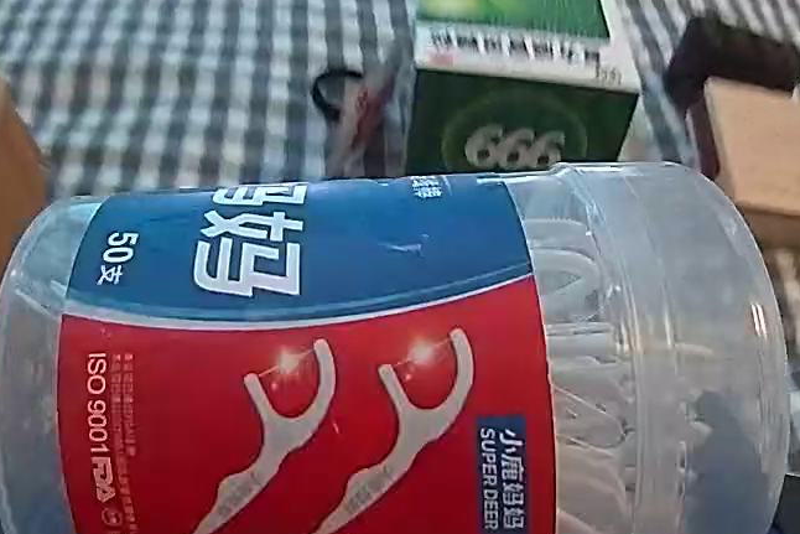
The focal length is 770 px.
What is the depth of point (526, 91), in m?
0.270
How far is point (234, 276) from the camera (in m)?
0.079
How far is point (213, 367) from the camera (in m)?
0.074
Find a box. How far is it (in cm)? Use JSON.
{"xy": [513, 73], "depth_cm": 26.6}
